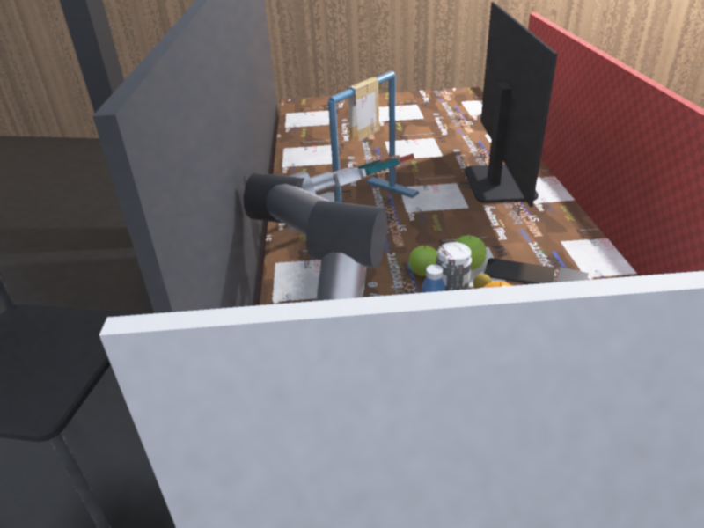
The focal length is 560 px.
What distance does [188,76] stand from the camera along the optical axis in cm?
77.8

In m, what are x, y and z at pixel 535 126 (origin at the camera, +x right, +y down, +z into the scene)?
(0.410, -0.308, 1.250)

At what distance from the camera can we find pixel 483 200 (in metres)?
1.503

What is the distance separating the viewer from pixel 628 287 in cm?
42.6

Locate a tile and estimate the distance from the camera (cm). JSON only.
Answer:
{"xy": [571, 275], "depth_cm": 122.0}

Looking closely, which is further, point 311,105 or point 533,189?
point 311,105

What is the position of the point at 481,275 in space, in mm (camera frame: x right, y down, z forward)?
(271, 25, 1171)

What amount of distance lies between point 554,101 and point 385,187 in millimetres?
846

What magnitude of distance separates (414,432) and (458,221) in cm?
100.0

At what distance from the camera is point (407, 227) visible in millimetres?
1420

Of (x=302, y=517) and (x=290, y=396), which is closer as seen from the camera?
(x=290, y=396)

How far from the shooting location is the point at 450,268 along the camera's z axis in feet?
3.451

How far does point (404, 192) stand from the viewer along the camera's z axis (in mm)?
1555

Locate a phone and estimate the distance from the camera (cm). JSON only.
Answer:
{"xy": [519, 272], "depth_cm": 122.8}

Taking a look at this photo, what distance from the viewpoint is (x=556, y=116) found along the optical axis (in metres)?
2.007

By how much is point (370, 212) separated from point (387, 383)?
1.388ft

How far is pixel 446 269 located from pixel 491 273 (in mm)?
215

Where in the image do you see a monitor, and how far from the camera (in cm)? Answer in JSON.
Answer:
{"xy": [513, 111], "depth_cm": 141.4}

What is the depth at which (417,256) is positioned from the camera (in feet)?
3.977

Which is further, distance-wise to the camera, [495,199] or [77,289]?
[77,289]
